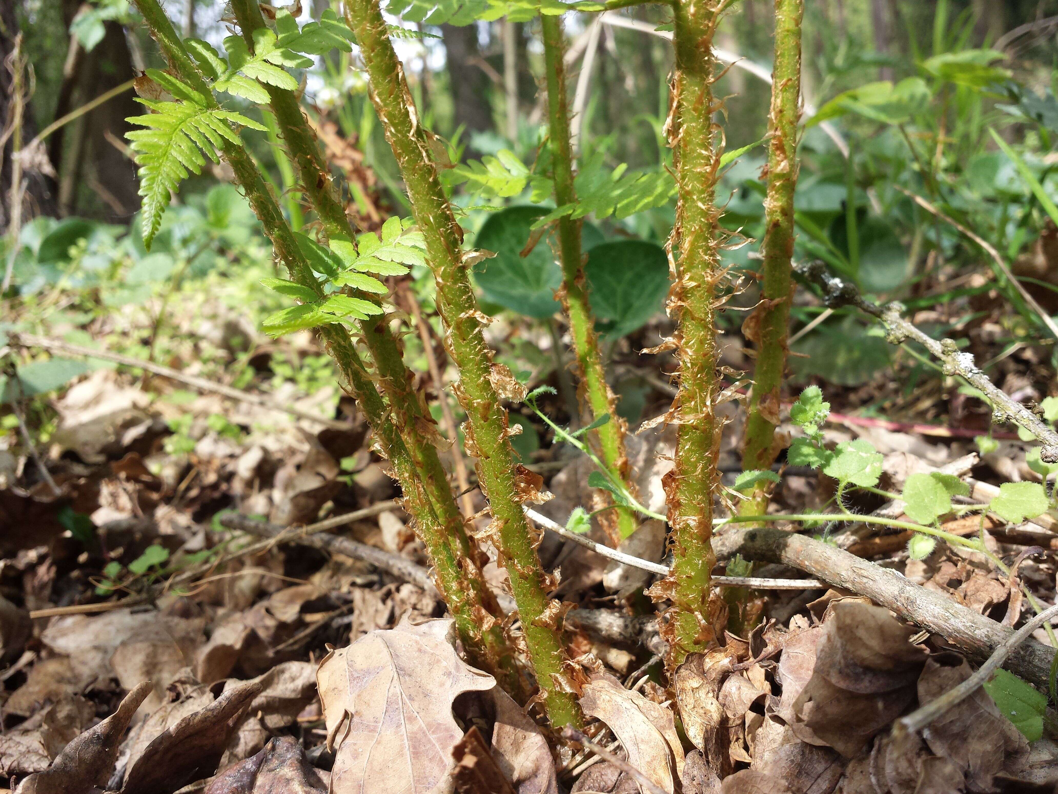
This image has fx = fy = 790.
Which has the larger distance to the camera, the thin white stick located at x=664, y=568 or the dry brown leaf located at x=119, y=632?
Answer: dry brown leaf
